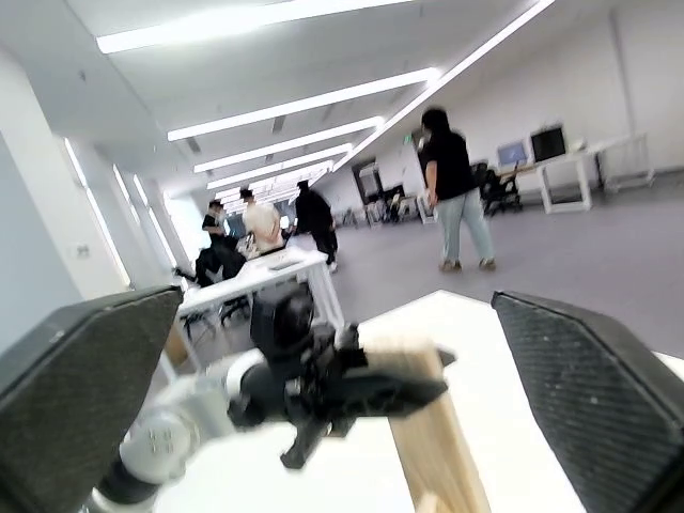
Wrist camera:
<question>Can you measure the surface at (165, 422) to the surface at (591, 487)? Reply in plain English.</question>
<answer>Somewhere around 27.5 cm.</answer>
<question>Can you measure the surface at (113, 378) to the surface at (306, 367)? Reply in plain English.</question>
<answer>Somewhere around 14.4 cm.</answer>
<question>Can you measure the surface at (671, 385) to the surface at (284, 378)? Reply in plain English.</question>
<answer>Somewhere around 19.1 cm.</answer>
<question>I need to know: is the surface at (165, 422) over 20 cm from the camera? Write 1 for yes and 0 for no.</question>
<answer>1</answer>
<question>Depth to the surface at (179, 423), please. Reply in plain English.</question>
<answer>Depth: 25.5 cm.</answer>
